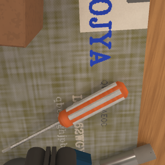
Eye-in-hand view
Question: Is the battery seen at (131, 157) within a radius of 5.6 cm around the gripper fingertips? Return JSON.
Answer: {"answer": false}

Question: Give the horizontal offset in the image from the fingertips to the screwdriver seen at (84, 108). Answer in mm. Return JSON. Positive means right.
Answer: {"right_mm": 21}

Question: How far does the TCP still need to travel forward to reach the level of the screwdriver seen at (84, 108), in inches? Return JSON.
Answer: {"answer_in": 2.2}

